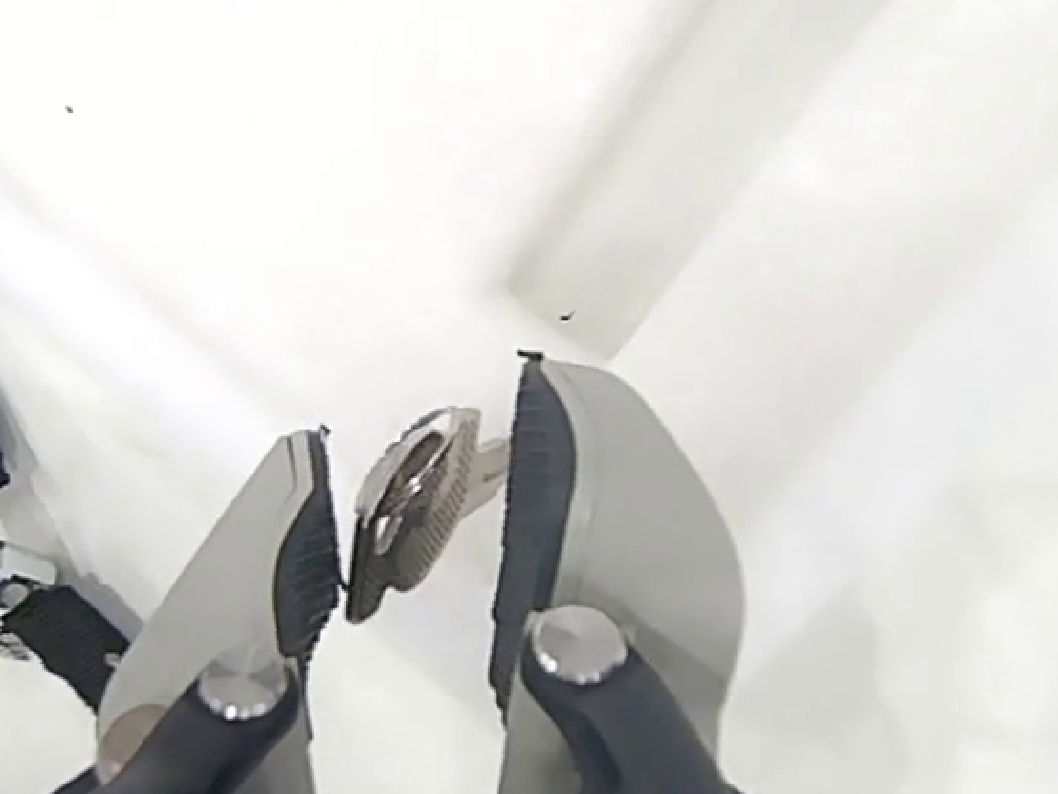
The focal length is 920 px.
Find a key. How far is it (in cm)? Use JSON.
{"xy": [410, 504], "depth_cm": 11.8}
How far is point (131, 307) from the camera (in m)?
0.165
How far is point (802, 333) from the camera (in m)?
0.131
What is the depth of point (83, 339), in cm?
16.7
